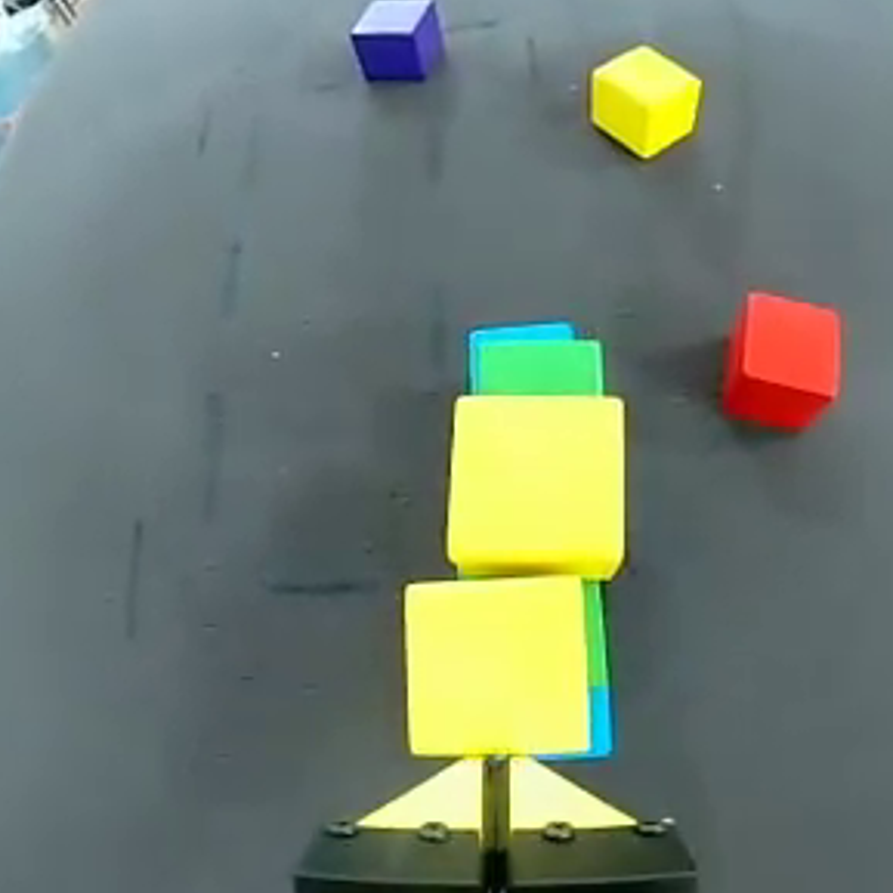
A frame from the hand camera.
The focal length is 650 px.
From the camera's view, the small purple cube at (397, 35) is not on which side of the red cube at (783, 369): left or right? Right.
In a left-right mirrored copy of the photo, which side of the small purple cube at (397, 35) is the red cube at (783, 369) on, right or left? Left.
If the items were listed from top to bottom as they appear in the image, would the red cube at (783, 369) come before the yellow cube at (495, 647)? Yes.
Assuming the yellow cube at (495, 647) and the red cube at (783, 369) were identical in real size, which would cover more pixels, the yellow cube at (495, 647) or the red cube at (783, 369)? The yellow cube.
